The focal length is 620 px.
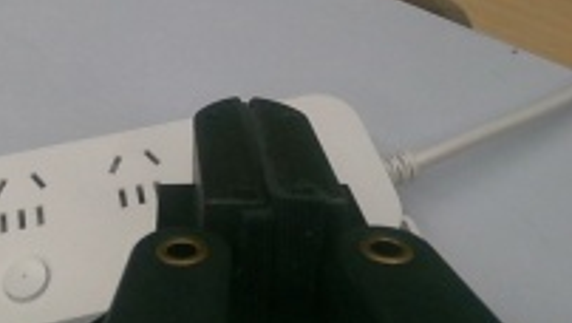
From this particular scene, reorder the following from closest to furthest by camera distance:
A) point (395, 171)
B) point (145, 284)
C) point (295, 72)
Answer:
point (145, 284) < point (395, 171) < point (295, 72)

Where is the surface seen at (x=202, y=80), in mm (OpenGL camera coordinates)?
(-39, 38, -285)

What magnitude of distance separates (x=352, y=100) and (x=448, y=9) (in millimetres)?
108

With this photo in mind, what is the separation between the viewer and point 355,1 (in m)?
0.33

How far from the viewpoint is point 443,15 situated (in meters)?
0.36

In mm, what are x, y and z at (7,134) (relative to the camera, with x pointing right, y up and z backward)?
(-123, 11, -256)

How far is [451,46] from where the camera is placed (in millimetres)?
316

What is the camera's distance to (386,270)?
0.233 feet

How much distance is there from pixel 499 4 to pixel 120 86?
0.22 metres

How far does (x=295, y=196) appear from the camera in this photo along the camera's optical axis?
0.08 meters

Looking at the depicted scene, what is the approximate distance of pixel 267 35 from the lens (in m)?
0.31

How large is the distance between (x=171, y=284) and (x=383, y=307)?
0.02m

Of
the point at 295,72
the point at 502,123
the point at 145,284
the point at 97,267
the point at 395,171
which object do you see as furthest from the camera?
the point at 295,72

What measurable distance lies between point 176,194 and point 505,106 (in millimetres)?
238

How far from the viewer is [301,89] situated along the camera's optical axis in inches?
11.40

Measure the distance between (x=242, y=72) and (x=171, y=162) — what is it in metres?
0.08

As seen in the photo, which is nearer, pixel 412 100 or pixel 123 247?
pixel 123 247

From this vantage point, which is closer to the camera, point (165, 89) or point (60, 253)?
point (60, 253)

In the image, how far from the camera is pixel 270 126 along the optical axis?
0.10m

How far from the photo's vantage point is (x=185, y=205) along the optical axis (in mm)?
89

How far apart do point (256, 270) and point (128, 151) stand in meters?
0.15

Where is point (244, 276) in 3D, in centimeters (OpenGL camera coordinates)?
(-0.6, -1.4, -8.0)

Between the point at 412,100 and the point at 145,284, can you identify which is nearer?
the point at 145,284
